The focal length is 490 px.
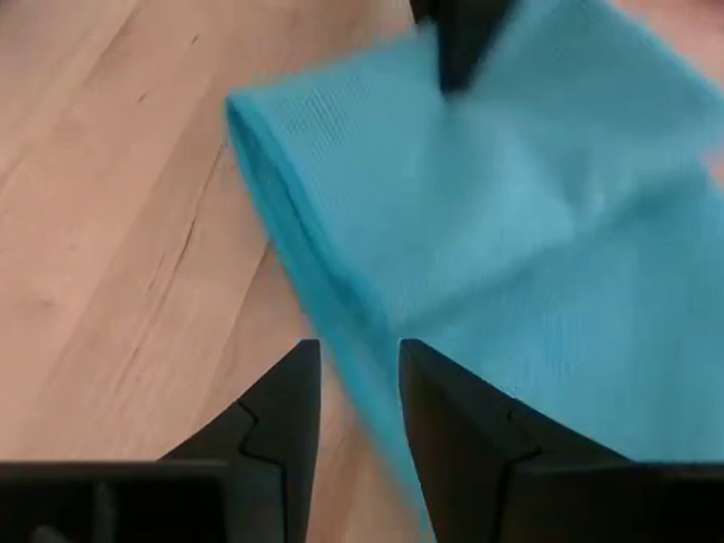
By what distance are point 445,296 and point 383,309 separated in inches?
0.78

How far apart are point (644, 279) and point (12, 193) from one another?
219 millimetres

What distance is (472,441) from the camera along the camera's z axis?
7.0 centimetres

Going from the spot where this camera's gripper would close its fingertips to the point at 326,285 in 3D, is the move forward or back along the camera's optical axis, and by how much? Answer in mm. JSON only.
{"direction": "forward", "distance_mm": 49}

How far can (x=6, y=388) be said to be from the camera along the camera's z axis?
0.454 ft

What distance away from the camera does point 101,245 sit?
0.159 metres

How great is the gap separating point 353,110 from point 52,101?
0.382 ft

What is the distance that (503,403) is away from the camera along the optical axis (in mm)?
77

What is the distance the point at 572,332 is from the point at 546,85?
0.094 metres

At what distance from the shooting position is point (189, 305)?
15.5 cm

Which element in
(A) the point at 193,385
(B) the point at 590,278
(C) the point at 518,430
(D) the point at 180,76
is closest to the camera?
(C) the point at 518,430

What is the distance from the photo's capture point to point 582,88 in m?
0.189

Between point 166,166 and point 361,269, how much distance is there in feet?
0.271

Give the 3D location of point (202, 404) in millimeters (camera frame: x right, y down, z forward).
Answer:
(-48, 40, 144)

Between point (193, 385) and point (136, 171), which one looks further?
point (136, 171)

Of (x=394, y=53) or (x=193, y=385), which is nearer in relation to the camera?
(x=193, y=385)

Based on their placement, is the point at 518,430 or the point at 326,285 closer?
the point at 518,430

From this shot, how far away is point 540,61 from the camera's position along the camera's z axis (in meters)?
0.190

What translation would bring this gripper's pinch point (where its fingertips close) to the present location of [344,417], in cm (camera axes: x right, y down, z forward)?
(-0.7, 2.5, 3.9)

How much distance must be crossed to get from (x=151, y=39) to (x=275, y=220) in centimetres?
10.0

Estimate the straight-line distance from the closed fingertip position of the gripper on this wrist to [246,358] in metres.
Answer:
0.057

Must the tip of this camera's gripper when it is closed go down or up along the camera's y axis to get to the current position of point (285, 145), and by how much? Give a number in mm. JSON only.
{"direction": "up", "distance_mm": 61}

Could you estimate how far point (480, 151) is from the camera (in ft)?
0.578

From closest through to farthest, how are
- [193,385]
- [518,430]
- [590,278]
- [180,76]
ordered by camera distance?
[518,430] → [193,385] → [590,278] → [180,76]

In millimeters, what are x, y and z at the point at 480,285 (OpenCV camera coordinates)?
(37, 5, 158)

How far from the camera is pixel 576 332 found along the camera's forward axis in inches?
6.27

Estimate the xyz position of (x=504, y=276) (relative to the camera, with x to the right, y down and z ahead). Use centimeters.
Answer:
(4.5, 0.2, 16.1)
